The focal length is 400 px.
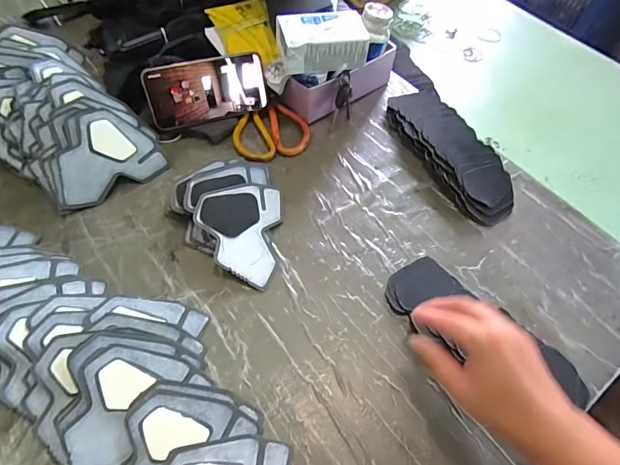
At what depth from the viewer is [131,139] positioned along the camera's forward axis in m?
0.51

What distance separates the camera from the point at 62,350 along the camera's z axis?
14.30 inches

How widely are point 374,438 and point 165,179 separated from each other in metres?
0.39

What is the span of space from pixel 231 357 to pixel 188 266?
0.12 m

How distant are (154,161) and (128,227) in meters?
0.10

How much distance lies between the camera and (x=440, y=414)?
14.54 inches

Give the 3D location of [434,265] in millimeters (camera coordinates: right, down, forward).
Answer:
(142, 38, 457)

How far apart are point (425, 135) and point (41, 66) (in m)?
0.50

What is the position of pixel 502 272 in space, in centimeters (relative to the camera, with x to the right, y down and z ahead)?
(22.1, 4.6, 45.7)

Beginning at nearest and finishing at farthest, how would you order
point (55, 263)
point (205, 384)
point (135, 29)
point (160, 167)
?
1. point (205, 384)
2. point (55, 263)
3. point (160, 167)
4. point (135, 29)

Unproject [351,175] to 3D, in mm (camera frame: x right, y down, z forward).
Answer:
(55, -76, 531)

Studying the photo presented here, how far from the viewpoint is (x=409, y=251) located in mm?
470

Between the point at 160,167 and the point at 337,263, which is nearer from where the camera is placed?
the point at 337,263

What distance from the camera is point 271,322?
417mm

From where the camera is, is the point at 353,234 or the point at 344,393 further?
the point at 353,234

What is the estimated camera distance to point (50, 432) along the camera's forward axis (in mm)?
340

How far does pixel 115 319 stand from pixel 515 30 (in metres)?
0.88

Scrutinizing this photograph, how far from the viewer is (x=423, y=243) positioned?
0.48 meters

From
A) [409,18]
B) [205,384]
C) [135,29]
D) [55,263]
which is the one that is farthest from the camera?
[409,18]

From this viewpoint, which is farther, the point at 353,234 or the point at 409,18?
the point at 409,18

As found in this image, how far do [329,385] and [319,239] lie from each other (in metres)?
0.17

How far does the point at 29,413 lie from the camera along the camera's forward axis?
350mm

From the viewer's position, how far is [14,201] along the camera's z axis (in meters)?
0.49
